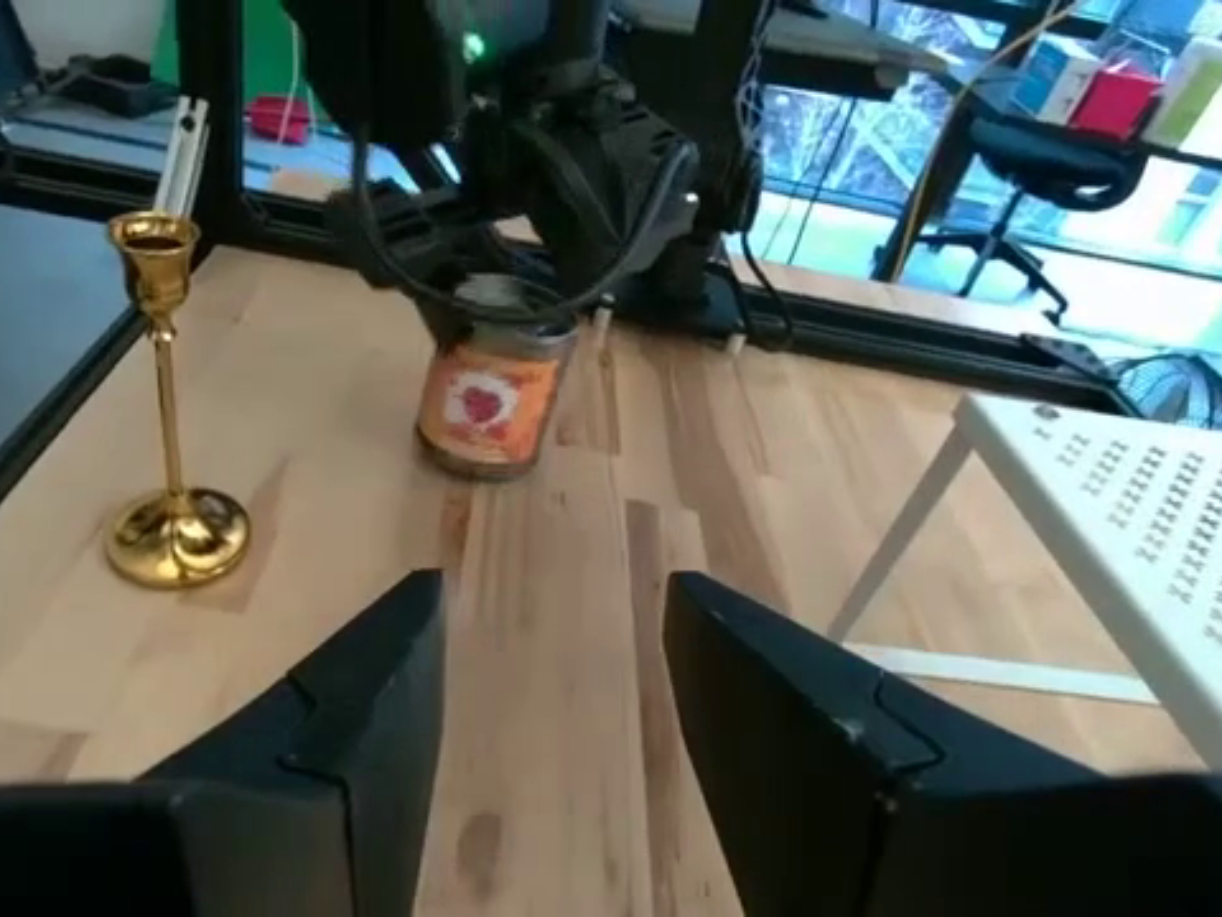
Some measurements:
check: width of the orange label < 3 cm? no
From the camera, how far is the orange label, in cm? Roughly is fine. 44
